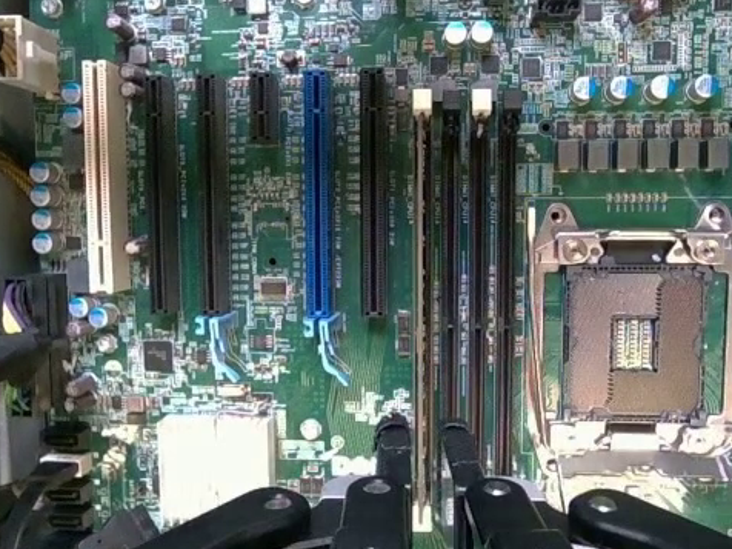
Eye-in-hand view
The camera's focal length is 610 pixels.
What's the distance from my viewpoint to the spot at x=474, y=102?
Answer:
8.0 inches
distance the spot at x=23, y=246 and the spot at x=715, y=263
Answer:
10.3 inches
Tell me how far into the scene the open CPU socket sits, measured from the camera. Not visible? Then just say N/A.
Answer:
8.7 inches
